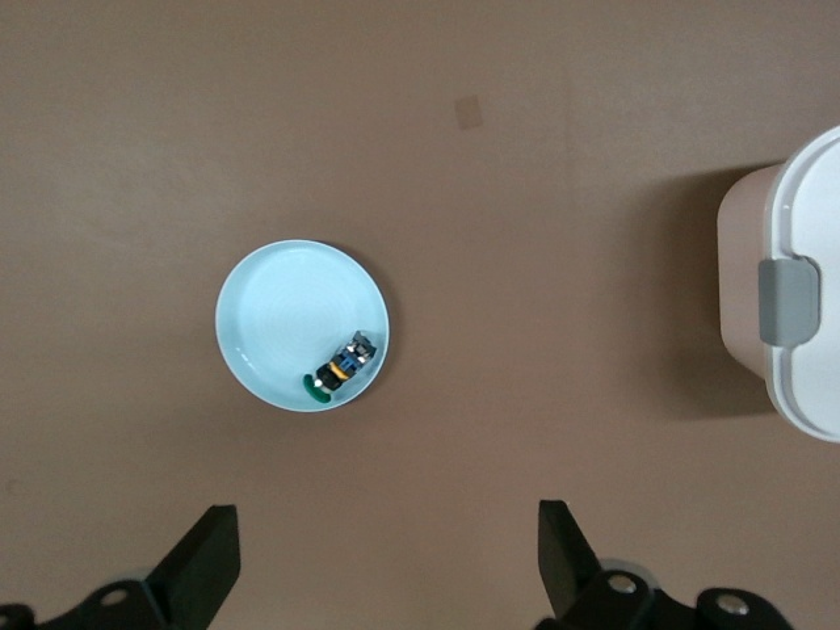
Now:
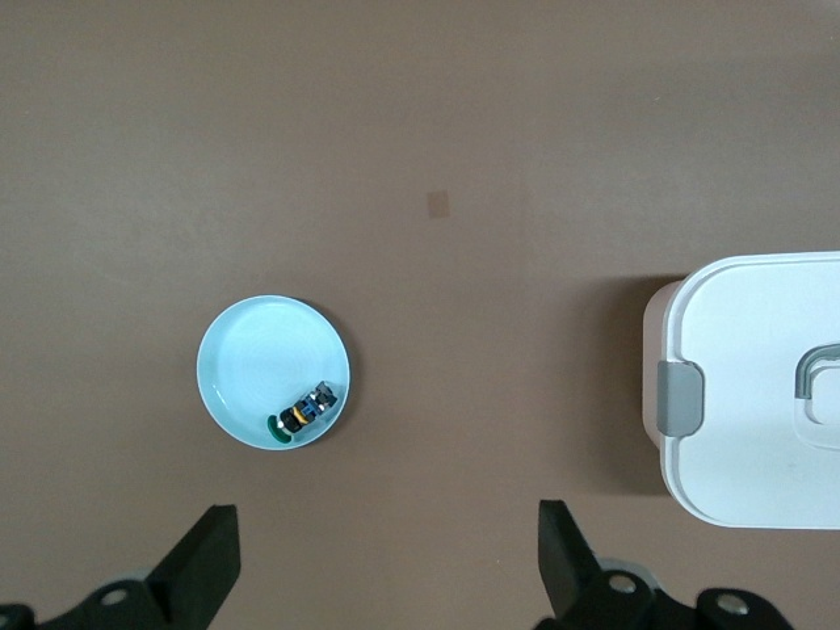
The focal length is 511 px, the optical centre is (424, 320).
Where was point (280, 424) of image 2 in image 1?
[317, 383]
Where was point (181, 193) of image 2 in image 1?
[170, 134]
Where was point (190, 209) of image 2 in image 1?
[183, 151]
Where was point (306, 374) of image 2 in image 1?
[339, 325]
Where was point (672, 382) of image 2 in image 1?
[781, 283]
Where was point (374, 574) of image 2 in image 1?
[436, 530]
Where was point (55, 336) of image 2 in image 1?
[55, 314]
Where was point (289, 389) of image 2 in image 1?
[322, 343]
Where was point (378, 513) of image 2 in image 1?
[434, 467]
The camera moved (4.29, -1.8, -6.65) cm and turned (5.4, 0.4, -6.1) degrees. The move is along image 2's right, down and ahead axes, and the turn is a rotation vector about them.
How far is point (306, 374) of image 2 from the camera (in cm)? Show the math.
In image 1: (339, 325)
Lens distortion: small
Without the rotation = (339, 325) rotated by (-5.4, -0.4, 6.1) degrees = (332, 364)
Shift in x = 332 − 306 = 26 px
Pixels from centre = 332 − 424 = -92 px
Depth = (focal length × move right − pixels from centre × move ahead) ÷ shift = (511 × 4.29 − (-92) × (-6.65)) ÷ 26 = (2192.19 − 611.8) ÷ 26 = 1580.39 ÷ 26 = 60.8 cm
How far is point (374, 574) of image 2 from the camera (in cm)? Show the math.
In image 1: (436, 530)
Lens distortion: small
Without the rotation = (436, 530) rotated by (-5.4, -0.4, 6.1) degrees = (407, 589)
Shift in x = 407 − 374 = 33 px
Pixels from centre = 407 − 424 = -17 px
Depth = (focal length × move right − pixels from centre × move ahead) ÷ shift = (511 × 4.29 − (-17) × (-6.65)) ÷ 33 = (2192.19 − 113.05) ÷ 33 = 2079.14 ÷ 33 = 63.0 cm
